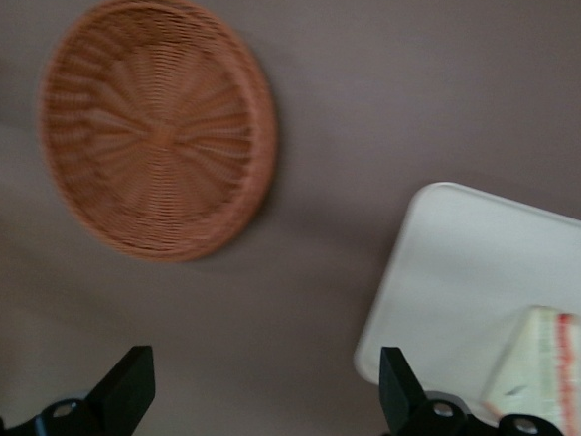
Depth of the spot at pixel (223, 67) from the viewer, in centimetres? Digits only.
44.1
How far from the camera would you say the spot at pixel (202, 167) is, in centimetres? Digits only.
47.7
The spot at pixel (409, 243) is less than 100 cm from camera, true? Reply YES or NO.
YES.
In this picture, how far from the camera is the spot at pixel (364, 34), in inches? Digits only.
16.5
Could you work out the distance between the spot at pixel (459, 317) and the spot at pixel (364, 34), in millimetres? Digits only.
339
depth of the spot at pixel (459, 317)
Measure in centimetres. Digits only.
44.8
